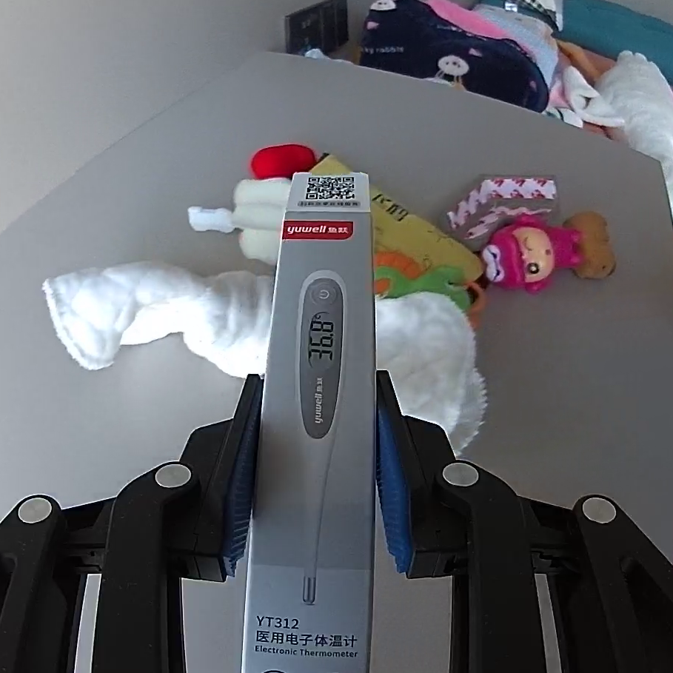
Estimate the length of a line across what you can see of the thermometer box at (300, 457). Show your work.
Actual size ≈ 2.5 cm
Endpoints: (258, 456), (374, 461)
Apparent size = √((374 - 258)² + (461 - 456)²) = 116 px
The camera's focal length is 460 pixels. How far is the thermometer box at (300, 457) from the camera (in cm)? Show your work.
Depth = focal length × actual size / apparent size = 460 × 2.5 / 116 = 9.9 cm
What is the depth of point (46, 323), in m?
0.241
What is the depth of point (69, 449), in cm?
19.0
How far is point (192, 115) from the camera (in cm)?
40.7
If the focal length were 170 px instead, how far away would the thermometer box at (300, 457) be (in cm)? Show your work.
Depth = focal length × actual size / apparent size = 170 × 2.5 / 116 = 3.7 cm
